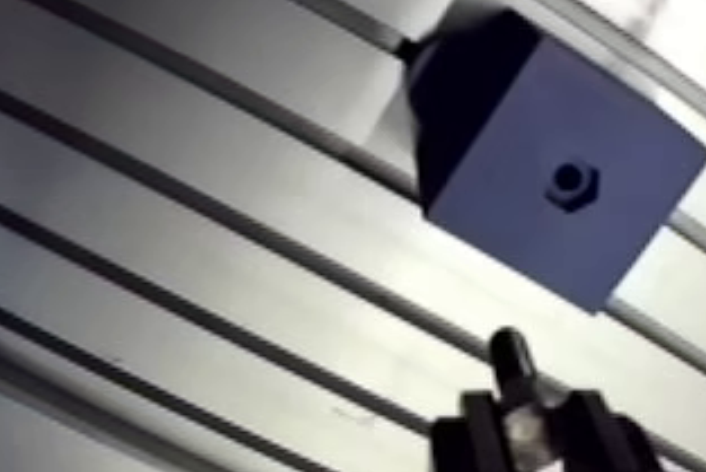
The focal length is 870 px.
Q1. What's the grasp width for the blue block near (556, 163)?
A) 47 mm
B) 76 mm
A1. B) 76 mm

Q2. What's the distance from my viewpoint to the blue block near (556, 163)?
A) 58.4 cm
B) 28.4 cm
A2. B) 28.4 cm

